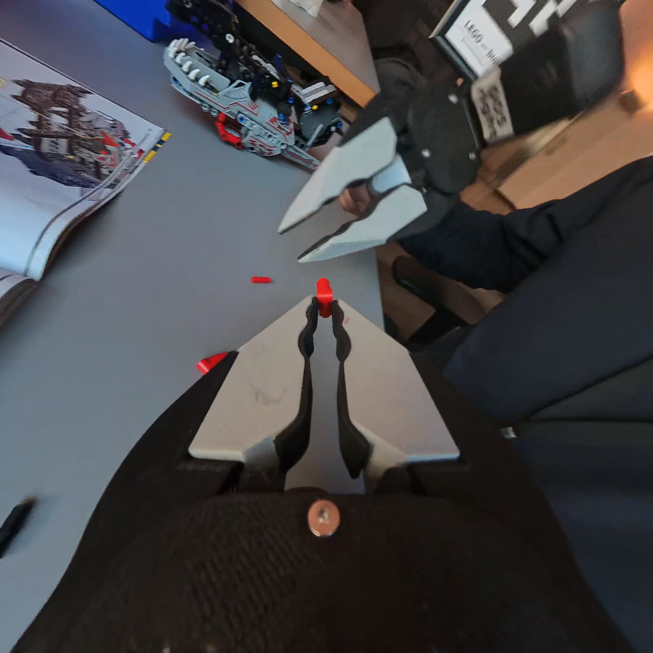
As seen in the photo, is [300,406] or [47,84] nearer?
[300,406]

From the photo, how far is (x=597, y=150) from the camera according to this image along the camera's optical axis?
154.15 inches

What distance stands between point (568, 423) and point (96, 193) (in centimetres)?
35.5

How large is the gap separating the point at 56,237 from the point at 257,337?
0.418 ft

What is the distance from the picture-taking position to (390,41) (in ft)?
3.590

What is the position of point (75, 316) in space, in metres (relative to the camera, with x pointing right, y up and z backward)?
(-0.129, 0.005, -0.141)

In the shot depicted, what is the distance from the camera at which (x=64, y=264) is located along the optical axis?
150 mm

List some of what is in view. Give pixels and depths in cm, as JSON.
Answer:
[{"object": "grey table", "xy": [141, 335], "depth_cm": 15.3}, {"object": "red pin", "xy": [261, 280], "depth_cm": 21.6}, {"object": "open instruction booklet", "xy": [63, 158], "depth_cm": 17.9}]

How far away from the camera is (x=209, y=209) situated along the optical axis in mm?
230

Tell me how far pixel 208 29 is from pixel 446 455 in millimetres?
329

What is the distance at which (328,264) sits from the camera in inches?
11.04

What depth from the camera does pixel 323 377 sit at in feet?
0.675

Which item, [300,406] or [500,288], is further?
[500,288]

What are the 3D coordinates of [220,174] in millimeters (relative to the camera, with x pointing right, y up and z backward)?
(-101, 145, -261)

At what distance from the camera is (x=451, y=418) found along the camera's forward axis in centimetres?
7.3

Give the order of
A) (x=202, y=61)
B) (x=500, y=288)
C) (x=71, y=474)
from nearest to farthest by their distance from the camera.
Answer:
1. (x=71, y=474)
2. (x=202, y=61)
3. (x=500, y=288)

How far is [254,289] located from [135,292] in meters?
0.076

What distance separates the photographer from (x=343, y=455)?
3.13 inches
